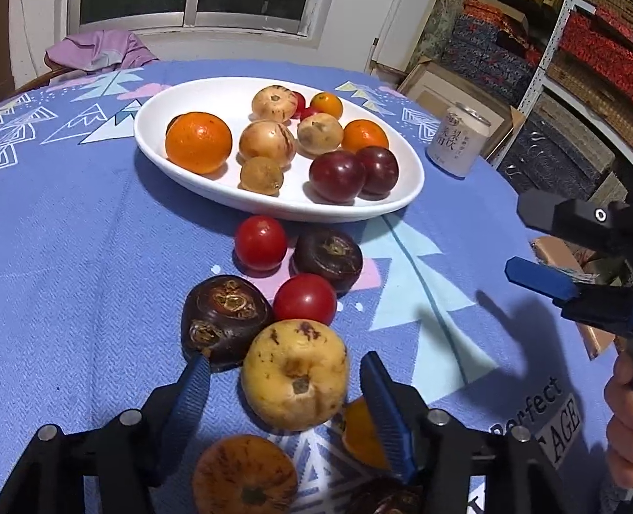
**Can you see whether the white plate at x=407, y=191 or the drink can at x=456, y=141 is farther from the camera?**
the drink can

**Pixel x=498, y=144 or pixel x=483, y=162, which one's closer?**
pixel x=483, y=162

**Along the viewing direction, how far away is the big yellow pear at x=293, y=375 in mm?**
101mm

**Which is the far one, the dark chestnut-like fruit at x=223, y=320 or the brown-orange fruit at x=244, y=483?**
the dark chestnut-like fruit

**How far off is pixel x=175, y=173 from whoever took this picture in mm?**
156mm

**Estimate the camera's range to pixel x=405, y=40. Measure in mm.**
1220mm

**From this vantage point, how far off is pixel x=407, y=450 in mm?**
64mm

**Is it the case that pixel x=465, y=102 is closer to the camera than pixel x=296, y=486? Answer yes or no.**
no

